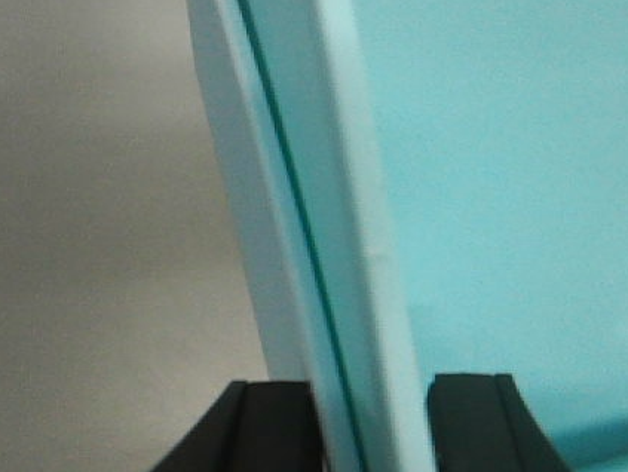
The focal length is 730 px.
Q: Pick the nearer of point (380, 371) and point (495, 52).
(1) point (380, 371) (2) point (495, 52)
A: 1
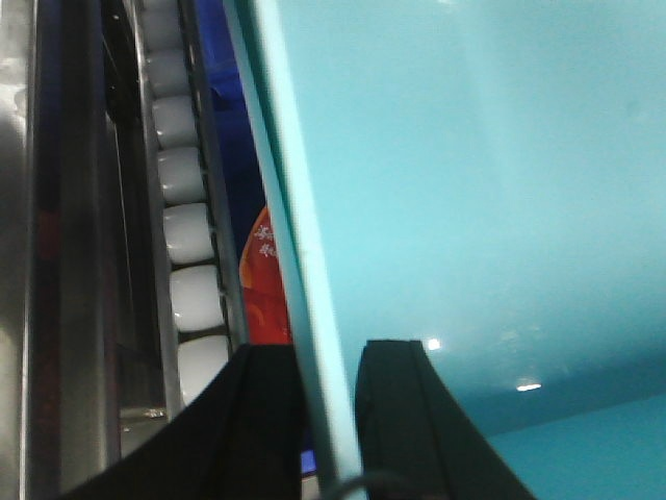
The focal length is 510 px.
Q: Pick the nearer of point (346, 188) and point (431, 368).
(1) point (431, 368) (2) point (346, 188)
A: 1
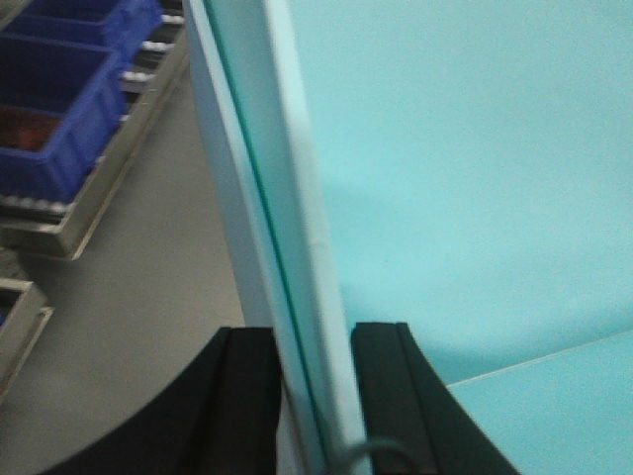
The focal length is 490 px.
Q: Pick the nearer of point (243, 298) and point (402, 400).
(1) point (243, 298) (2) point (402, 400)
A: 2
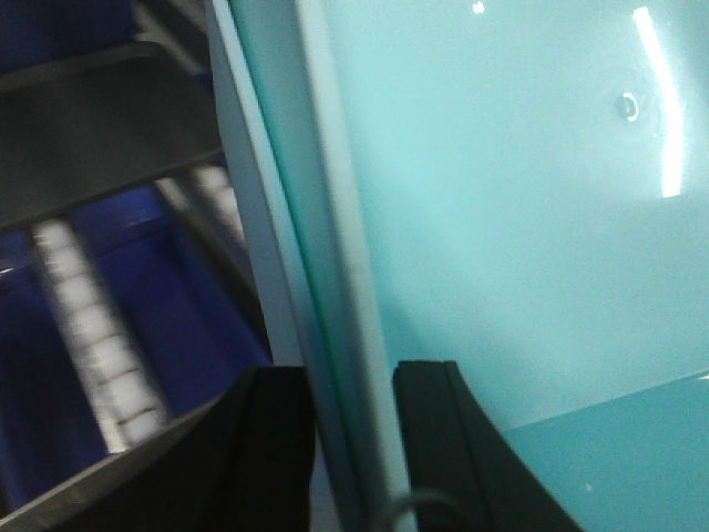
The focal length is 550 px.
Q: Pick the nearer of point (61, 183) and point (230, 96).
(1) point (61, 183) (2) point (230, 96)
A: 2
